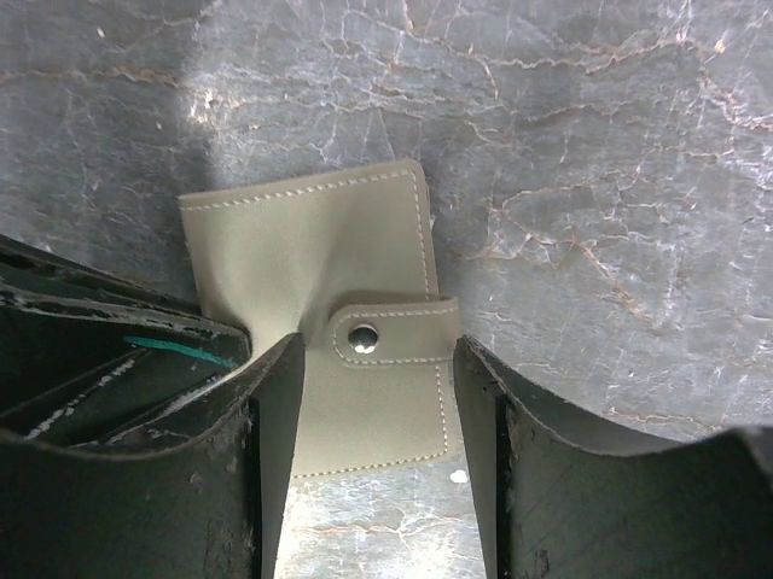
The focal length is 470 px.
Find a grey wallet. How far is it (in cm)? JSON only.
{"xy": [320, 256], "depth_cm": 15.1}
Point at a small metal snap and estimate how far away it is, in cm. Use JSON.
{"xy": [364, 338], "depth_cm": 15.4}
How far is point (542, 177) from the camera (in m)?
0.160
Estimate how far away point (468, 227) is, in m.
0.164
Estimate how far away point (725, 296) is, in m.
0.178
